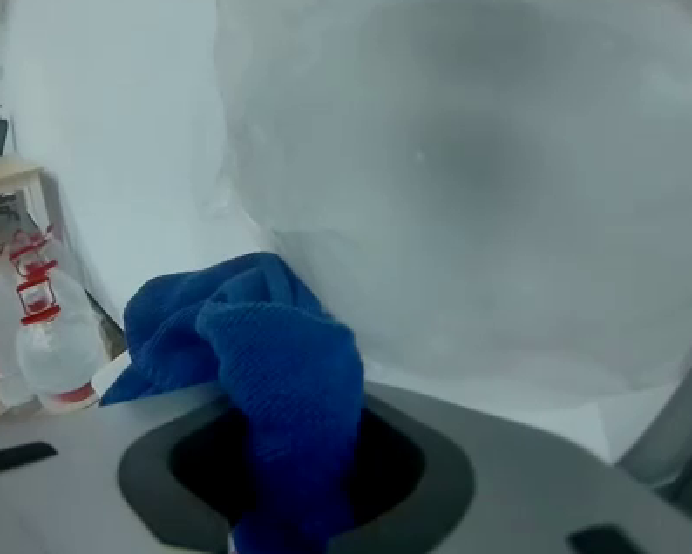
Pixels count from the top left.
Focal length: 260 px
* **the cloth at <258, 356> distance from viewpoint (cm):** 6.9
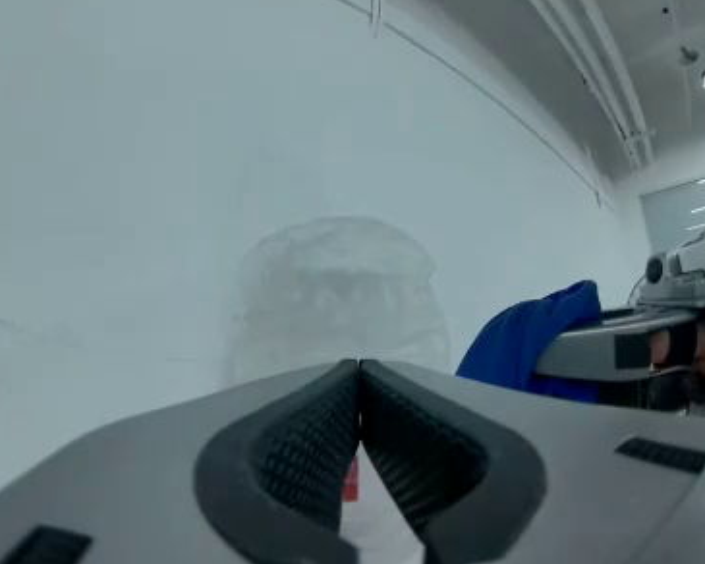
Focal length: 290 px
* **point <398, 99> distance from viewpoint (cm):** 66.2
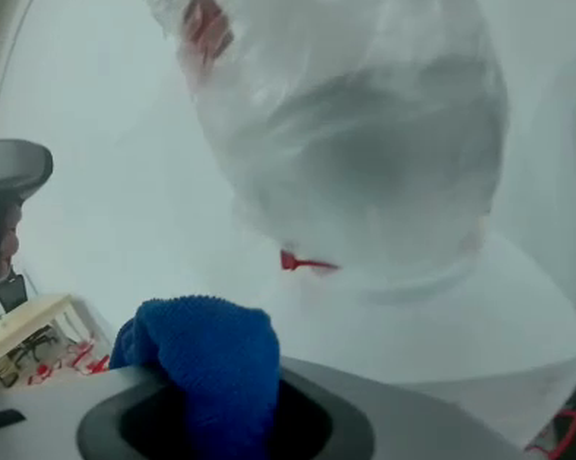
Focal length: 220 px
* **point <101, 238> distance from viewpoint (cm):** 55.7
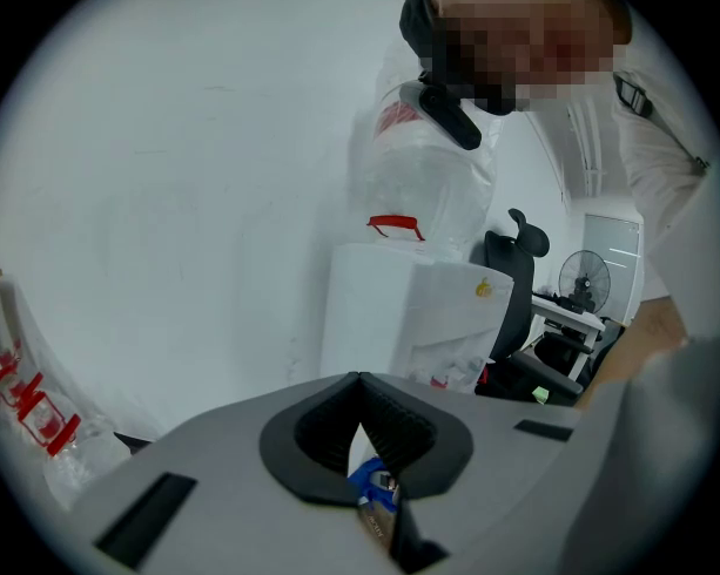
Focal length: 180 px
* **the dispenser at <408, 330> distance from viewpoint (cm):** 17.5
